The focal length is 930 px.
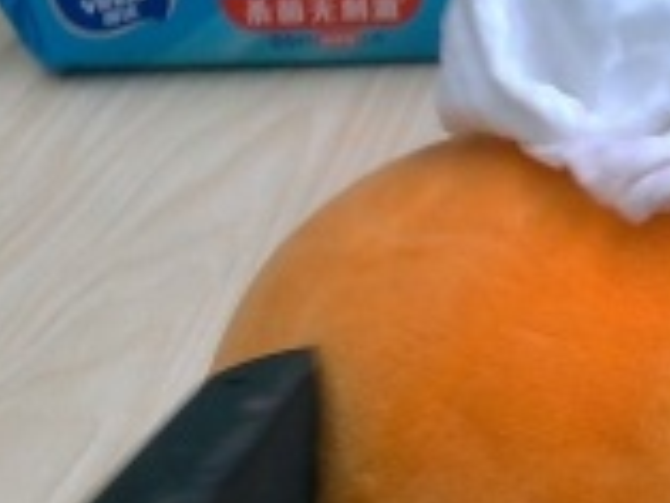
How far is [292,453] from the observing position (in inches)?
3.25

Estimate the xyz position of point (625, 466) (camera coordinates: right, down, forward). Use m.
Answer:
(0.028, 0.021, 0.084)

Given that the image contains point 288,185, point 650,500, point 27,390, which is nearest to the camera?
point 650,500

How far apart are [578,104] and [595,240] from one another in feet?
0.048

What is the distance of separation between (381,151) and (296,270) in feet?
0.630

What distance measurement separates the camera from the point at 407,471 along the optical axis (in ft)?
0.270

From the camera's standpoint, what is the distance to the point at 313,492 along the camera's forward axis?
87mm

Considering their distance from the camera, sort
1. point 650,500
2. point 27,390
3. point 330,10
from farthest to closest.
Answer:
point 330,10 > point 27,390 > point 650,500

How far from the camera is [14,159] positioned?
1.001 ft

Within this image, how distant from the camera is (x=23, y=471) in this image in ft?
0.729

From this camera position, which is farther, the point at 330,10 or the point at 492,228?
the point at 330,10

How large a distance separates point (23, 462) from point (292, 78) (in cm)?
15.4

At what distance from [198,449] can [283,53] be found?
0.255 m

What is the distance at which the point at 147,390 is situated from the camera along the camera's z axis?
0.234 meters

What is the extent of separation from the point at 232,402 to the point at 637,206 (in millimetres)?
44

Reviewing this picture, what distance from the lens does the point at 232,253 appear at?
0.265 meters

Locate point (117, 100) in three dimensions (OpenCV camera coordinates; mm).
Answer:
(-66, -47, 323)

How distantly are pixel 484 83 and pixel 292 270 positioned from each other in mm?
29

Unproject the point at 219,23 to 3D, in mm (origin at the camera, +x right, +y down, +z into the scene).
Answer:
(-33, -70, 311)

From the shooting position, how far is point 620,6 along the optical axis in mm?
94

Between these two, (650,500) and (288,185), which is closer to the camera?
(650,500)

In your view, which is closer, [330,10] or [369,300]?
[369,300]

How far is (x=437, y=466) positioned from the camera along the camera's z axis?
8.1cm
